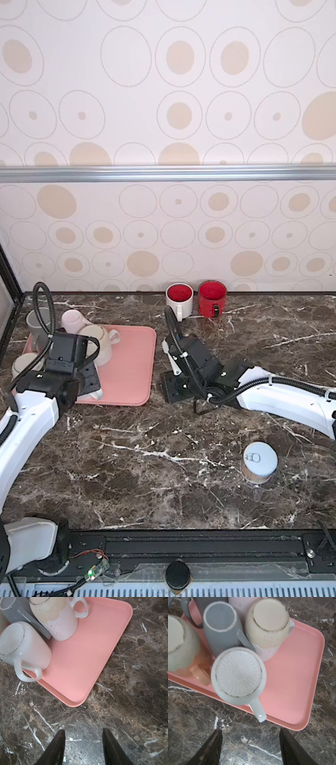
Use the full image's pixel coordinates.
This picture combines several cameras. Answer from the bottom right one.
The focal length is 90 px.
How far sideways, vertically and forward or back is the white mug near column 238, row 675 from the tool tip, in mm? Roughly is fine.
Left 17 mm; up 29 mm; forward 75 mm
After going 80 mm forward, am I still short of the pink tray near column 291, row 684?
Yep
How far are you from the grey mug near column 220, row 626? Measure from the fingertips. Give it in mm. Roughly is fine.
Approx. 148 mm
